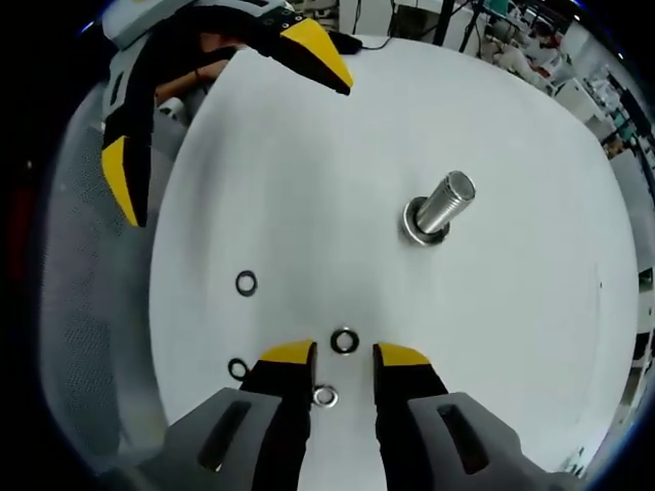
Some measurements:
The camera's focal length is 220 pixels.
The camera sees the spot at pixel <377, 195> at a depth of 0.162 m.
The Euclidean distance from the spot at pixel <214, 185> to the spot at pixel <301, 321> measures 0.141 m.
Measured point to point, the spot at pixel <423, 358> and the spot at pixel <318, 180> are 0.143 m apart.
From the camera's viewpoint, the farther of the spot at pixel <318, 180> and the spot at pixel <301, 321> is the spot at pixel <318, 180>.
